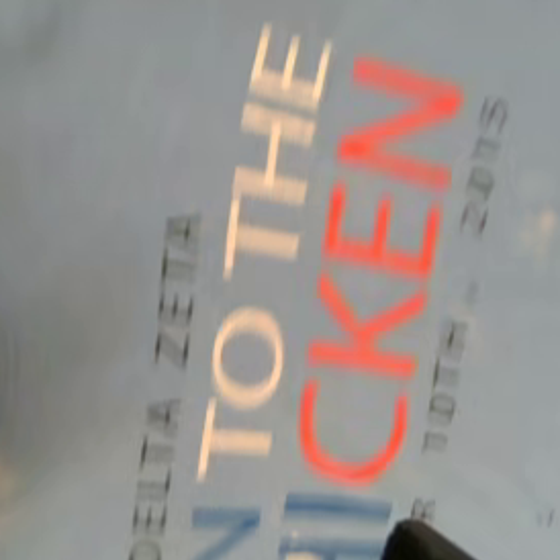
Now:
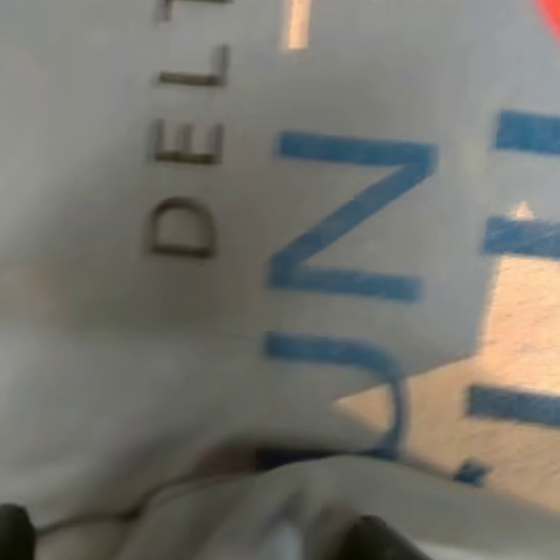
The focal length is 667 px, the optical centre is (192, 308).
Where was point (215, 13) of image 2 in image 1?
[167, 455]
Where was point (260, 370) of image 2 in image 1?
out of view
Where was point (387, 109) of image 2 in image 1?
[241, 495]
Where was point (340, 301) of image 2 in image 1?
out of view
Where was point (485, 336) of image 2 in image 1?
out of view
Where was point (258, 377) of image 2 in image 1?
out of view
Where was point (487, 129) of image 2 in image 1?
[282, 502]
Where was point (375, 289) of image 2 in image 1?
out of view
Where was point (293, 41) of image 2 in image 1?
[201, 468]
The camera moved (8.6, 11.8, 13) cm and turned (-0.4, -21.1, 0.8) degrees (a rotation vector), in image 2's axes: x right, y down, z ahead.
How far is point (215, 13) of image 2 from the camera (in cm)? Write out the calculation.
Match in image 1: (167, 455)
Lens distortion: small
Corrected for the turn = (167, 455) rotated by (0.4, 21.1, -0.8) degrees = (423, 457)
Shift in y = 457 - 13 = 444 px
Pixels from centre = 457 - 308 = 149 px
Depth = (focal length × move down - pixels from centre × move ahead) / shift = (667 × 11.8 - 149 × 13) / 444 = (7870.6 - 1937) / 444 = 5933.6 / 444 = 13.4 cm
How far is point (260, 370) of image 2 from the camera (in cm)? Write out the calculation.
Match in image 1: out of view, so can't triangulate
Estimated depth ≈ 14.0 cm
